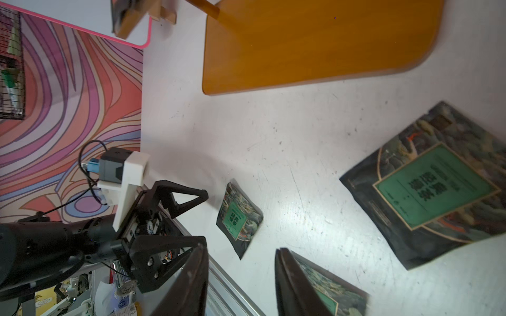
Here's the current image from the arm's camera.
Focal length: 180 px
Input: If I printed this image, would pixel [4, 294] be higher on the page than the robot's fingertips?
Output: no
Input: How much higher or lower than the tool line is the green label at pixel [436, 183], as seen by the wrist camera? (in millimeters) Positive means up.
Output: 17
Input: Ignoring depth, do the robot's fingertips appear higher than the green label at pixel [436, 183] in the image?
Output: no
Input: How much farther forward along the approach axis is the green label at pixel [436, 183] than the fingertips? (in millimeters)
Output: 43
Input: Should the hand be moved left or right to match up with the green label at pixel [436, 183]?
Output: right
